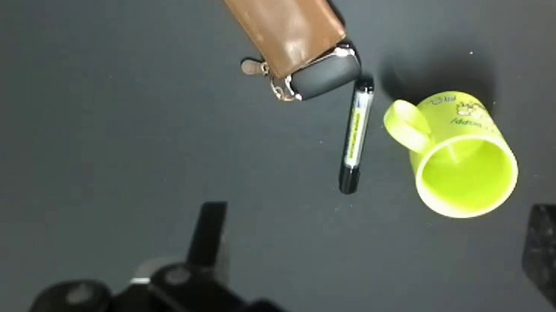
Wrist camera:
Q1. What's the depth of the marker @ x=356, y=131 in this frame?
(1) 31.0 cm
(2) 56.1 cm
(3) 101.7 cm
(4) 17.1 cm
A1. (2)

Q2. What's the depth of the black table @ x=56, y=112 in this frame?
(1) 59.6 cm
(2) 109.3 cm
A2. (1)

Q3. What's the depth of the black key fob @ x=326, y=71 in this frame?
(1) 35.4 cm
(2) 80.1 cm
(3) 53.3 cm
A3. (3)

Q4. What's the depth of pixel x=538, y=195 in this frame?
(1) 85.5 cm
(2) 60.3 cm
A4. (2)

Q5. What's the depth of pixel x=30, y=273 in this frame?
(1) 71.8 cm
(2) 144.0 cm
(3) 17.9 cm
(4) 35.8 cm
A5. (1)

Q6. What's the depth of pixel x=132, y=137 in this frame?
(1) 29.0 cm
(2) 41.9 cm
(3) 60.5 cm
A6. (3)

